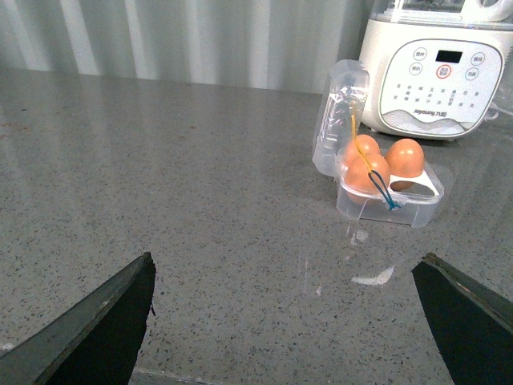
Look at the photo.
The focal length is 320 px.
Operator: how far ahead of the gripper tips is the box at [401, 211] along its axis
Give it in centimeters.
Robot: approx. 19.1 centimeters
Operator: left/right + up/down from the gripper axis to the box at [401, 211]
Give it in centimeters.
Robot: right 13.7 centimeters, down 10.2 centimeters
